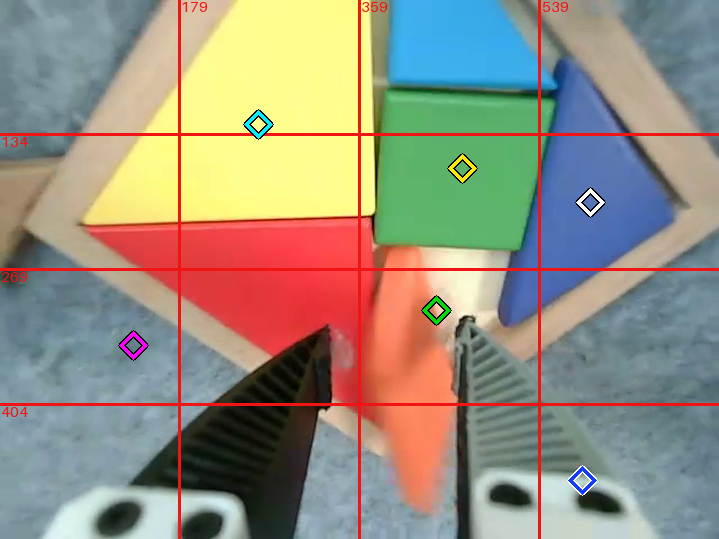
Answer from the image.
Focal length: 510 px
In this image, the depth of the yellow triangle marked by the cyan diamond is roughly 0.106 m.
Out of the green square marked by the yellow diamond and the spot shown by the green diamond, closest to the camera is the green square marked by the yellow diamond.
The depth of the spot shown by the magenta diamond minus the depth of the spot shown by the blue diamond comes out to 0.072 m.
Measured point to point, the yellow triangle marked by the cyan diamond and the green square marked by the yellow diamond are 0.044 m apart.
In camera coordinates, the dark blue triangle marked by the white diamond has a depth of 0.115 m.
